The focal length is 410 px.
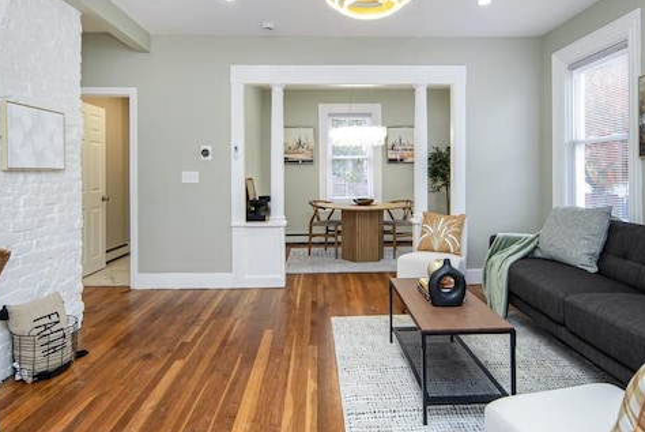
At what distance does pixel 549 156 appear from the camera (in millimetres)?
4211

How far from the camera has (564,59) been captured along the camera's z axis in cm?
387

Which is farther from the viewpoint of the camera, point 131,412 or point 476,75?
point 476,75

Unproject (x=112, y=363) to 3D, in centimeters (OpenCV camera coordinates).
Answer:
(-135, 94, 273)

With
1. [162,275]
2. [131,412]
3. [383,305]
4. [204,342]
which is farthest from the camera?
[162,275]

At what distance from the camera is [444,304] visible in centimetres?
233

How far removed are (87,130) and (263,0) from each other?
2723 millimetres

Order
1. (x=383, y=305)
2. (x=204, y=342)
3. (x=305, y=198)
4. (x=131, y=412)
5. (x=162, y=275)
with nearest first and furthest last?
(x=131, y=412) → (x=204, y=342) → (x=383, y=305) → (x=162, y=275) → (x=305, y=198)

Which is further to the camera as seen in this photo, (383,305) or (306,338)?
(383,305)

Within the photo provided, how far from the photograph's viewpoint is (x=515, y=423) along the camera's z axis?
1275 mm

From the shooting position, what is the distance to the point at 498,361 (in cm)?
261

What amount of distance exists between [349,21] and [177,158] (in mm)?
2259

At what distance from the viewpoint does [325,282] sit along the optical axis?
15.1 feet

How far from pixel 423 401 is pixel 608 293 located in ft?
4.43

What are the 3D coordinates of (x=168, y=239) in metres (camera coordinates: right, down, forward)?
(-1.64, 0.24, 4.43)

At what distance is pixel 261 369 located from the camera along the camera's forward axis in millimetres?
2598

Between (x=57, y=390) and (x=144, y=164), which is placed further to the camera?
(x=144, y=164)

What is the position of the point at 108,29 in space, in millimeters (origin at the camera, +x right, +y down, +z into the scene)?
(-1866, -1633, 3514)

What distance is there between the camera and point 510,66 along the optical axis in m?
4.32

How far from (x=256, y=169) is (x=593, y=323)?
16.8 feet

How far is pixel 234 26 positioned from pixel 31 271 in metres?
2.74

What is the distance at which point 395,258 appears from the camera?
5750 millimetres

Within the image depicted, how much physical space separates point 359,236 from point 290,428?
364 centimetres
